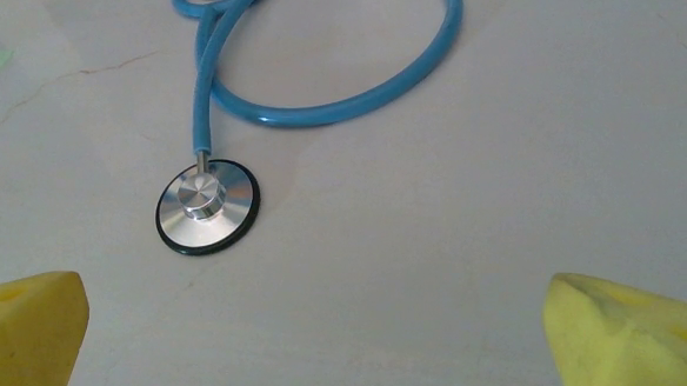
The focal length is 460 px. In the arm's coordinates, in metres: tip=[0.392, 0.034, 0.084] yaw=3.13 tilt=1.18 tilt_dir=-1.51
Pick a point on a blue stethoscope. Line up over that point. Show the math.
Blue stethoscope: pixel (300, 117)
Going straight down, the gripper lands at: (351, 379)
Error right in the picture ≈ -0.017 m
Error up in the picture ≈ 0.109 m
Picture right, in the arm's axes = (cos(yaw), sin(yaw)) = (cos(3.13), sin(3.13)) = (-1.000, 0.012)
Picture up, in the arm's axes = (-sin(yaw), cos(yaw)) = (-0.012, -1.000)
Move = error right * picture right + error up * picture up = -0.017 * (-1.000, 0.012) + 0.109 * (-0.012, -1.000) = (0.016, -0.109) m
Target = tip + move = (0.392, 0.034) + (0.016, -0.109) = (0.408, -0.075) m
Distance to move = sqrt(0.016^2 + (-0.109)^2) = 0.110 m
Lined up already (within 0.02 m)? 0.110 >= 0.02, so no
